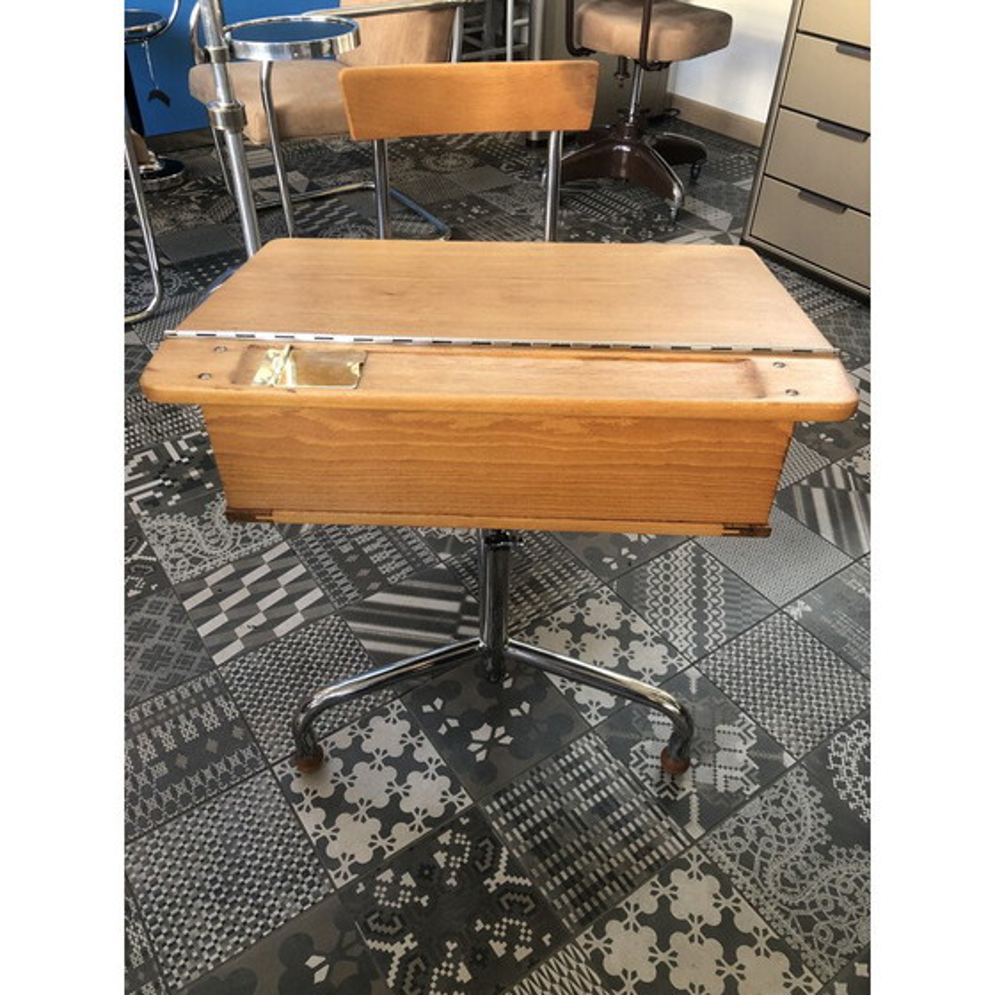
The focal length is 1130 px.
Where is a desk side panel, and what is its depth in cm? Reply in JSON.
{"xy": [498, 469], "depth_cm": 99.6}
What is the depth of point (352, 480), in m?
1.011
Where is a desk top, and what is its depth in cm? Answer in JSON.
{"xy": [510, 315], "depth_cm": 102.7}
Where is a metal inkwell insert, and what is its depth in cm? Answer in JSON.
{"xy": [310, 368], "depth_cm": 94.3}
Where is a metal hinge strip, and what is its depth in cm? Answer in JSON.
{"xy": [512, 345], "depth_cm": 97.6}
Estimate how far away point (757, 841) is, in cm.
137.6
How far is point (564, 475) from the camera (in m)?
0.995
